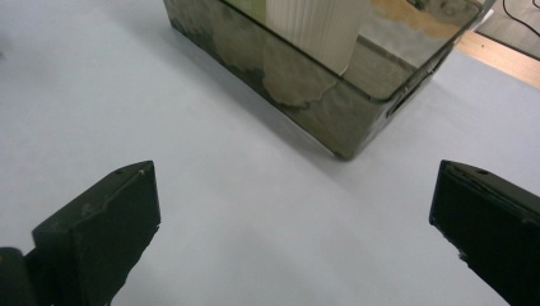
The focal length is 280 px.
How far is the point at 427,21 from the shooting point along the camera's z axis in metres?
0.257

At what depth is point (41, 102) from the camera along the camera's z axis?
0.256 m

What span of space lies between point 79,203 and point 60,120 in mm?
236

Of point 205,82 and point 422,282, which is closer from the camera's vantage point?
point 422,282

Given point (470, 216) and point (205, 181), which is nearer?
point (470, 216)

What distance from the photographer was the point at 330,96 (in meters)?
0.189

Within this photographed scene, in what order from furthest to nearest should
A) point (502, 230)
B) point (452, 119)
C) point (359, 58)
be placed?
point (359, 58)
point (452, 119)
point (502, 230)

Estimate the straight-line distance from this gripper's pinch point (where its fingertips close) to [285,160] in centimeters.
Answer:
11.8

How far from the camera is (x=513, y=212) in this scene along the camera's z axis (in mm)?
62

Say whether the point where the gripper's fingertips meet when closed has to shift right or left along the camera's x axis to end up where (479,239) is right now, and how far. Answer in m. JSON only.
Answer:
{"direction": "right", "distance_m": 0.046}

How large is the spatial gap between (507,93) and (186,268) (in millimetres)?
338

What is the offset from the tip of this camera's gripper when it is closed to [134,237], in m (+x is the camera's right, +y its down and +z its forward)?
(-0.046, 0.017, -0.037)

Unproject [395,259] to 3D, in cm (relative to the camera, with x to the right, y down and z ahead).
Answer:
(8.8, 7.5, 19.3)

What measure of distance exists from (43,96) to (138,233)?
0.267m

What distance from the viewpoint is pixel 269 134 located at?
0.243m

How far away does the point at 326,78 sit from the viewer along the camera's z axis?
0.180 m

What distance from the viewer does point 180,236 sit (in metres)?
0.197

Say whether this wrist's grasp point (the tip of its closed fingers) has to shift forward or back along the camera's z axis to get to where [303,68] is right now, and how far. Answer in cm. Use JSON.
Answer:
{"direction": "forward", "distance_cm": 7.9}

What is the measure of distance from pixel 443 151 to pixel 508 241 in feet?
0.658

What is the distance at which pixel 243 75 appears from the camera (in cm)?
26.3

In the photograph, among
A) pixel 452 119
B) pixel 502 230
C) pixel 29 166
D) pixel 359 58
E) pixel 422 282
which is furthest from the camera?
pixel 359 58

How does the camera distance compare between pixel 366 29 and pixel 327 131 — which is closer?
pixel 327 131

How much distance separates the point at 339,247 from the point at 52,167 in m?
0.233

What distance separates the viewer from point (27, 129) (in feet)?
0.791

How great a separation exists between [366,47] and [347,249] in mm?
220

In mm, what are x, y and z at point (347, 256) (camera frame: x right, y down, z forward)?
(54, 73, 193)

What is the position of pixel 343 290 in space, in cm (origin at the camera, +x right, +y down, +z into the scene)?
(4.9, 9.1, 18.2)
